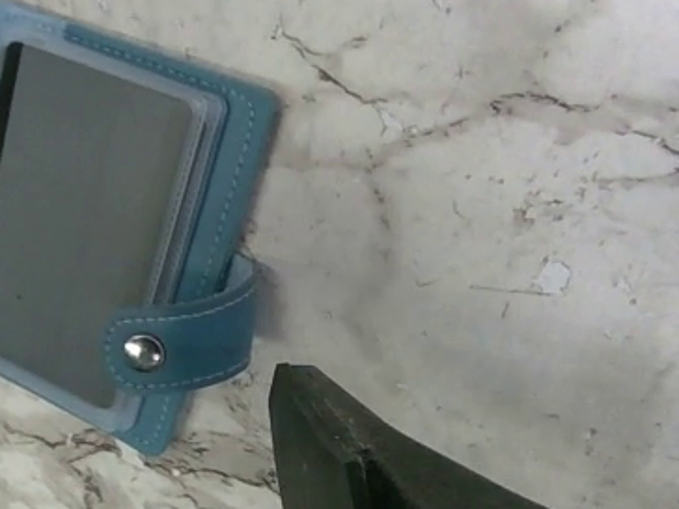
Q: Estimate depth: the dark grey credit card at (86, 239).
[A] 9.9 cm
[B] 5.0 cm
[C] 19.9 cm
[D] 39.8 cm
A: C
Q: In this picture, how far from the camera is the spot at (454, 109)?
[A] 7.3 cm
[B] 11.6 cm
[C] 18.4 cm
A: C
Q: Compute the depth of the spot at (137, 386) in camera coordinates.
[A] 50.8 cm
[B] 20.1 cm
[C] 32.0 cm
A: B
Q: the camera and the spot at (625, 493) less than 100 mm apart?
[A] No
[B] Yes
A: A
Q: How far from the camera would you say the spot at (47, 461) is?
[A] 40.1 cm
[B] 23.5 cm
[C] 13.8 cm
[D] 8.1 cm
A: B
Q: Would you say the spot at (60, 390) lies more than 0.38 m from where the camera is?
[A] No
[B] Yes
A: A
